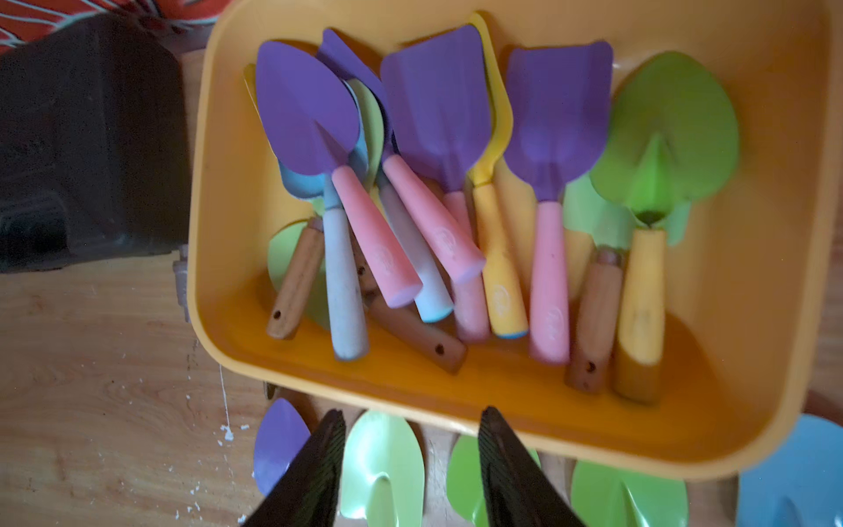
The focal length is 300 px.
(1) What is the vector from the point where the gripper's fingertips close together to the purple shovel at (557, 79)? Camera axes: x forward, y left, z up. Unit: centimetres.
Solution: (10.0, -9.6, 16.0)
